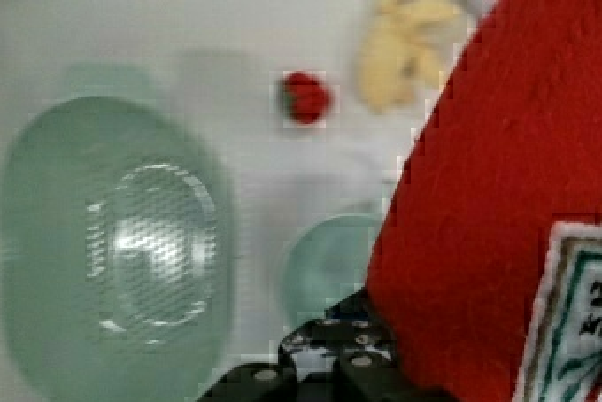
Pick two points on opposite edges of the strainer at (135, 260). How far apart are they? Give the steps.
Actual size ≈ 18.6 cm
Edge pixels: (4, 260), (232, 260)
Apparent size = 232 − 4 = 228 px
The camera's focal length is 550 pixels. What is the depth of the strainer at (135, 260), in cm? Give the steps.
Distance = focal length × actual size / apparent size = 550 × 18.6 / 228 = 44.9 cm
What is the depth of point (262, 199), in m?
0.461
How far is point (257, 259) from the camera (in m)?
0.458
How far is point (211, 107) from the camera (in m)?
0.463
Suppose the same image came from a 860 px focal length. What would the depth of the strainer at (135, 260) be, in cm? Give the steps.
Distance = focal length × actual size / apparent size = 860 × 18.6 / 228 = 70.2 cm
